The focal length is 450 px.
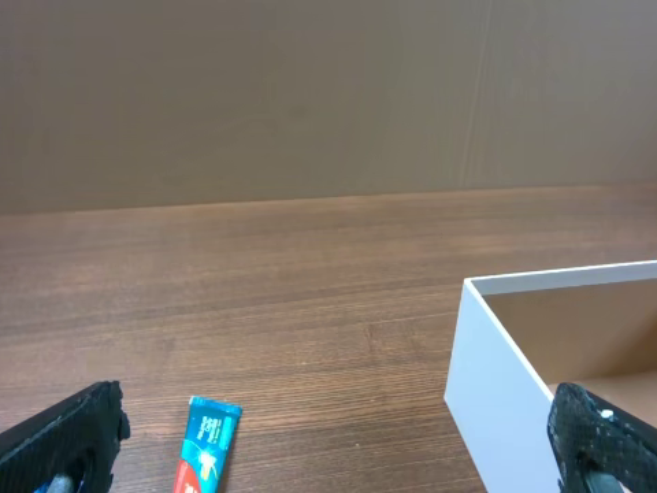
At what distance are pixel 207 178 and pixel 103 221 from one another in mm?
140

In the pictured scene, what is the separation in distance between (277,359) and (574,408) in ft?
0.936

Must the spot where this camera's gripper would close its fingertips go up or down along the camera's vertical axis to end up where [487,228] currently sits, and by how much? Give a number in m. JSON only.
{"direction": "up", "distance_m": 0.057}

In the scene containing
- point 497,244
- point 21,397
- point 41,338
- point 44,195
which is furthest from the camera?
point 44,195

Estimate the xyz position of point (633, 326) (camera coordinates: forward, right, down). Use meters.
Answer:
(0.302, 0.212, 0.056)

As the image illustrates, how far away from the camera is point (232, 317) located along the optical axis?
1.305 feet

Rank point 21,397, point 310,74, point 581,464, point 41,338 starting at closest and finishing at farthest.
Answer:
point 581,464 < point 21,397 < point 41,338 < point 310,74

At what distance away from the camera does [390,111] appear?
1.888 feet

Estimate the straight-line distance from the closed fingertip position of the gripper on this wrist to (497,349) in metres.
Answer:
0.158

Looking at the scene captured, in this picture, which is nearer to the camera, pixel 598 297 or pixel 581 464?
pixel 581 464

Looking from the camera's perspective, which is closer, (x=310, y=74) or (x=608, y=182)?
(x=310, y=74)

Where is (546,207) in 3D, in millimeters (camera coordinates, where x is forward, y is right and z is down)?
(591, 295, -53)

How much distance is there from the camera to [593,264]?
46.6cm

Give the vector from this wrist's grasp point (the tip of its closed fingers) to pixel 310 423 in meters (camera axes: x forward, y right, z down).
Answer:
(0.201, -0.013, 0.085)

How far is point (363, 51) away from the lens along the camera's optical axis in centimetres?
53.4

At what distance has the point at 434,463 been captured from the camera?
270 millimetres

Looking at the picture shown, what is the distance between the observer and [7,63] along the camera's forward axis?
501 mm

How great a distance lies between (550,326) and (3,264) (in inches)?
21.02

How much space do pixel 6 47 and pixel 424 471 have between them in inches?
23.27

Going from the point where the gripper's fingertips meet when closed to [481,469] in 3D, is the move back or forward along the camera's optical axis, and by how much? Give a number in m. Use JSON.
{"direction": "forward", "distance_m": 0.164}

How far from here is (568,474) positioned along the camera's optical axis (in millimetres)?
87

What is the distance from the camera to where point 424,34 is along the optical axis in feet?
1.747

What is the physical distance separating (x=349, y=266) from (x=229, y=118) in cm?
24.9

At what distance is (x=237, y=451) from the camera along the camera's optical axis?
0.919 ft

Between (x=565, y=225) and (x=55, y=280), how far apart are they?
1.916 ft

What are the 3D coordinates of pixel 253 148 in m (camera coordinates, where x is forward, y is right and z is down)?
(0.580, -0.096, -0.127)
